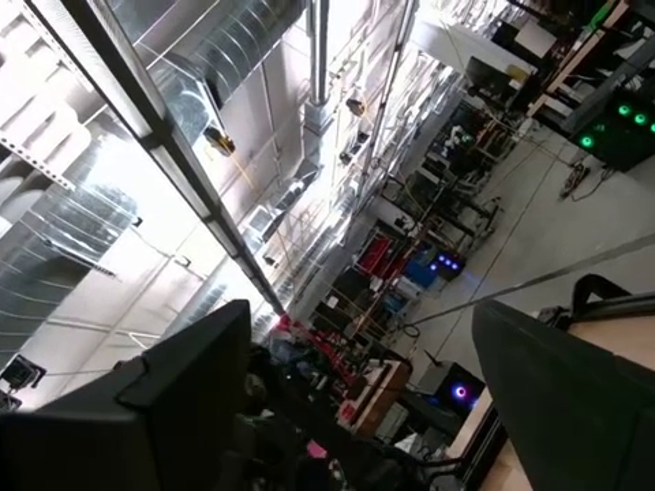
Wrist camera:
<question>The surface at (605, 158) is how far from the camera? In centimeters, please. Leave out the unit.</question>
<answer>339.8</answer>
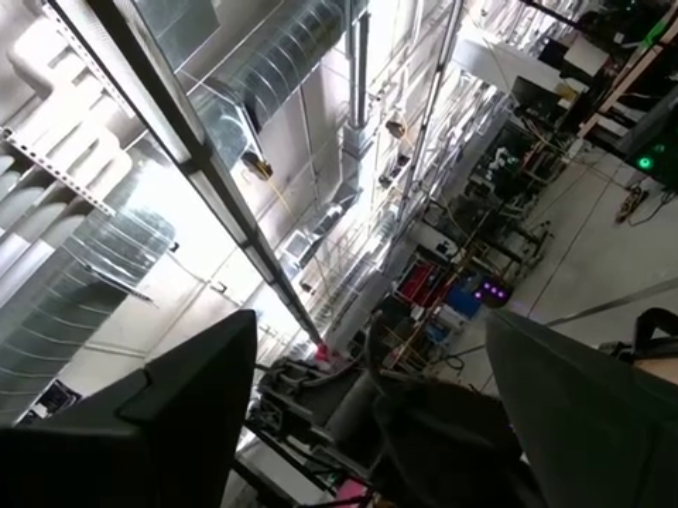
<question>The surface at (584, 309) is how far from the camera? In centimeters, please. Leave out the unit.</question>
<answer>366.8</answer>
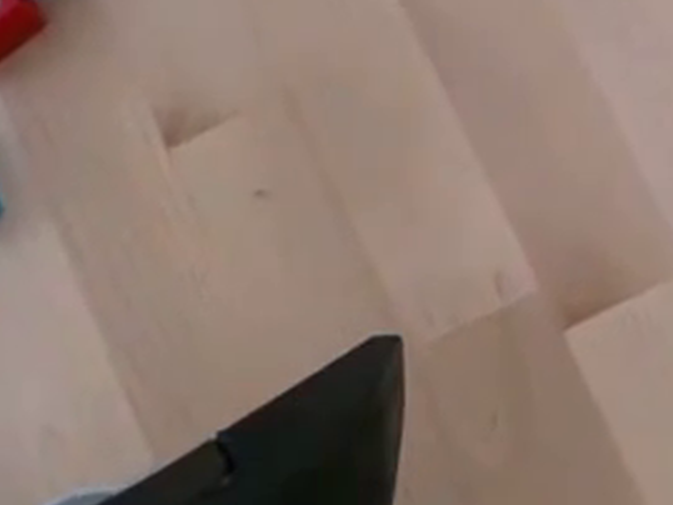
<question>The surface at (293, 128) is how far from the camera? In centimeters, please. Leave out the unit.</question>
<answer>28.8</answer>
